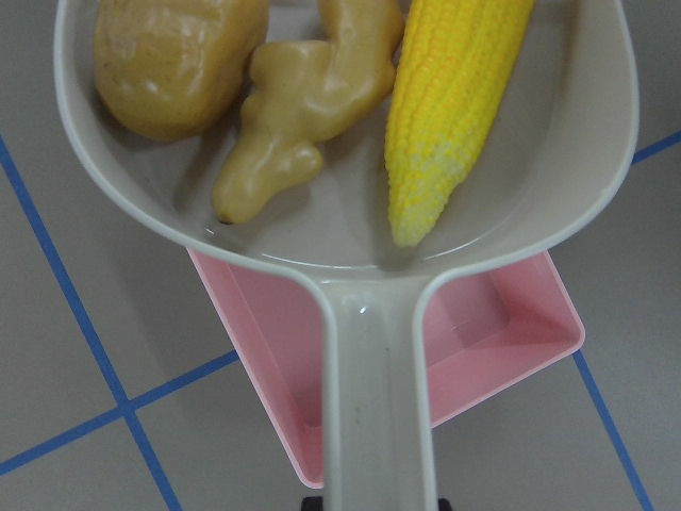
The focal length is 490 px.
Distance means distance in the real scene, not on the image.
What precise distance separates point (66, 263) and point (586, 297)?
19.39 inches

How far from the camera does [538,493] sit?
479mm

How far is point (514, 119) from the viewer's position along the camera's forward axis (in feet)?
0.68

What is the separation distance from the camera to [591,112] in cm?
19.0

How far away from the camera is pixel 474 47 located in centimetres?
18.4

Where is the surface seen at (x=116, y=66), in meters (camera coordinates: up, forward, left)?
(0.062, 0.160, 0.073)

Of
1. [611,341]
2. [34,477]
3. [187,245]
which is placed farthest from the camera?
[611,341]

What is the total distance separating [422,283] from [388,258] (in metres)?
0.05

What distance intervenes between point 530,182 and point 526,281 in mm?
238

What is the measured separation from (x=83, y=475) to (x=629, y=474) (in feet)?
1.70

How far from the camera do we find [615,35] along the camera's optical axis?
18.7cm

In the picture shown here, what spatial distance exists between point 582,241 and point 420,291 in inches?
16.46

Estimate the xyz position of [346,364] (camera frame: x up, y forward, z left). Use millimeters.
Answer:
(-29, 133, -1)

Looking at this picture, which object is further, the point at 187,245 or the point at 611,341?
the point at 611,341

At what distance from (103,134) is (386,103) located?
10.5 cm

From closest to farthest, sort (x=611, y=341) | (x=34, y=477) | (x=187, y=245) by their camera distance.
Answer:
(x=187, y=245), (x=34, y=477), (x=611, y=341)

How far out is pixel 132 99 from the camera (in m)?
0.16

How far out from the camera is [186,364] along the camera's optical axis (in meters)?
0.45

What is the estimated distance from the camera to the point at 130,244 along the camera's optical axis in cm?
44.5

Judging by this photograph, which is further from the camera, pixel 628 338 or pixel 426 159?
pixel 628 338

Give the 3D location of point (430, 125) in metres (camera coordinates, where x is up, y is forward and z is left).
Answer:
(0.048, 0.177, -0.032)

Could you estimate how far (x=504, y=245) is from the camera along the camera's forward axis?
168mm

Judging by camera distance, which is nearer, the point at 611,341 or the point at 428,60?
the point at 428,60
